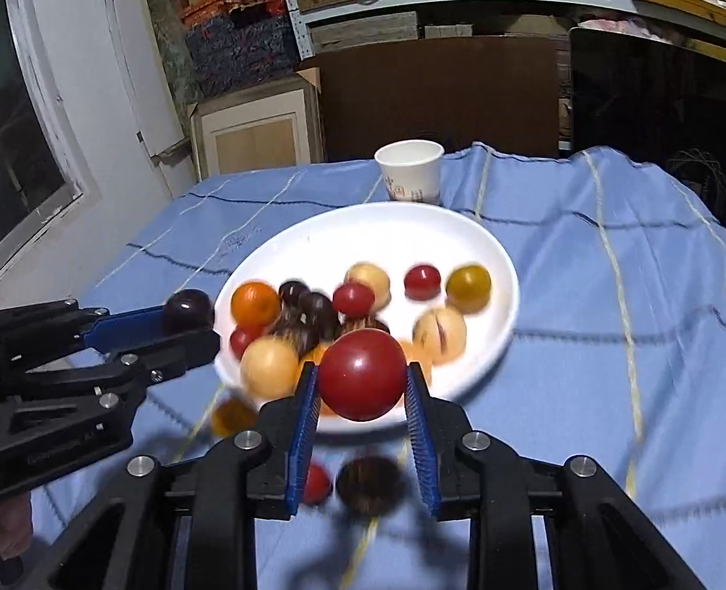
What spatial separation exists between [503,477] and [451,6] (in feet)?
4.324

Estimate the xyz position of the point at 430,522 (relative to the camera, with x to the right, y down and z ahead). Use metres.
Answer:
(0.039, 0.133, 0.177)

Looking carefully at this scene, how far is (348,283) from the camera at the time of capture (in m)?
0.263

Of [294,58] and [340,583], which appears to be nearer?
[340,583]

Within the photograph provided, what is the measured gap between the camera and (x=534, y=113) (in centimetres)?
96.0

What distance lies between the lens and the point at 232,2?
112.2cm

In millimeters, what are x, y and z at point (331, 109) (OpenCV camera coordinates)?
(-112, -665, 1170)

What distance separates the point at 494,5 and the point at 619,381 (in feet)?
4.015

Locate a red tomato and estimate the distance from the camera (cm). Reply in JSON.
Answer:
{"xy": [361, 373], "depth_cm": 10.7}

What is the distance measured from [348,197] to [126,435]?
0.431m

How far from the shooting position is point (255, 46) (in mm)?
1164

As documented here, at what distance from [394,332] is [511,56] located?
41.69 inches

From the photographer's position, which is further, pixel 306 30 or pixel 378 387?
pixel 306 30

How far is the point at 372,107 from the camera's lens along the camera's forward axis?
112.8cm

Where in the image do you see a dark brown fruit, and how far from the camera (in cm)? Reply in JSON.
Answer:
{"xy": [368, 477], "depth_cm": 18.5}

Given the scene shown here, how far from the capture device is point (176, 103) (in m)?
1.287

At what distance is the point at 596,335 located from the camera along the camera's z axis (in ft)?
0.792

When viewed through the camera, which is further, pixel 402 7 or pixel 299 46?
pixel 299 46

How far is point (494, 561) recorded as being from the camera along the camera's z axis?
0.043 meters
